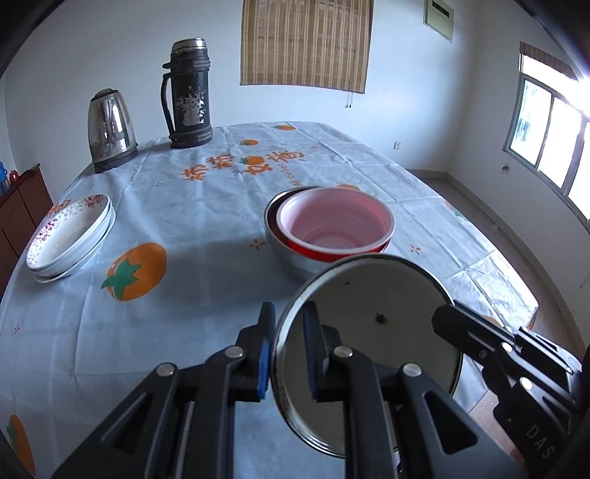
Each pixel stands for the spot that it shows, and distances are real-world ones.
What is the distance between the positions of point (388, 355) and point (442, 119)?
10.862 feet

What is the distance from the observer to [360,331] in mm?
135

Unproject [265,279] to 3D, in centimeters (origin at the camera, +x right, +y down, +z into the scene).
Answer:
(-2.4, 2.9, 23.6)

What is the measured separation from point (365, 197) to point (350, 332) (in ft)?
0.525

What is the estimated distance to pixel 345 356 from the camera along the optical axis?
0.075 meters

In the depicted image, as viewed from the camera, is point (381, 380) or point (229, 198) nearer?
point (381, 380)

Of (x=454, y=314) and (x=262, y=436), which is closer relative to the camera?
(x=454, y=314)

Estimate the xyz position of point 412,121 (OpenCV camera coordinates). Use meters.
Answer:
(1.458, -1.544, 2.036)

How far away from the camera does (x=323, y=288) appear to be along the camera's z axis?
0.122 m

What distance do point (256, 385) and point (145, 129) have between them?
6.791 ft

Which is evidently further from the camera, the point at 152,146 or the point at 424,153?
the point at 424,153

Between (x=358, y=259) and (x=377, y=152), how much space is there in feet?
2.017

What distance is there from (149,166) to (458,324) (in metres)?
0.622

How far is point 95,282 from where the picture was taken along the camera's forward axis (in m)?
0.207

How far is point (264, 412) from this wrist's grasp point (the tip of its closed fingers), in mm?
91

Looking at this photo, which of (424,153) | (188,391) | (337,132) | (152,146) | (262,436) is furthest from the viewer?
(424,153)

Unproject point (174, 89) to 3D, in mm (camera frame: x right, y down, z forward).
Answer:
(-310, -442, 435)

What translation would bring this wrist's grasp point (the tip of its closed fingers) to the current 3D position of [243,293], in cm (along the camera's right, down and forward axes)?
(-4.4, 0.7, 9.0)

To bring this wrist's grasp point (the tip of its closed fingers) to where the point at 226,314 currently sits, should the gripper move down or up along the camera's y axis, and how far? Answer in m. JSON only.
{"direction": "down", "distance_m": 0.024}

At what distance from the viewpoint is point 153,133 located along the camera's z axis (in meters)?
1.447

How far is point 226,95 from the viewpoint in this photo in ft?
4.831

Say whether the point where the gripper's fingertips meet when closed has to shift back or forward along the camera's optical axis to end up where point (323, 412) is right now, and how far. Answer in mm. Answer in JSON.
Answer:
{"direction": "back", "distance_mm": 36}

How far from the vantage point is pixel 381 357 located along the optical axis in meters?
0.131

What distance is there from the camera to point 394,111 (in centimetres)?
192.4

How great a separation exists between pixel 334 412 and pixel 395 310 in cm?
7.2

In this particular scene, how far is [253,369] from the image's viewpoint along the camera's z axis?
73 mm

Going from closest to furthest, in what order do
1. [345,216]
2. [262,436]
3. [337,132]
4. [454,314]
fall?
[454,314] → [262,436] → [345,216] → [337,132]
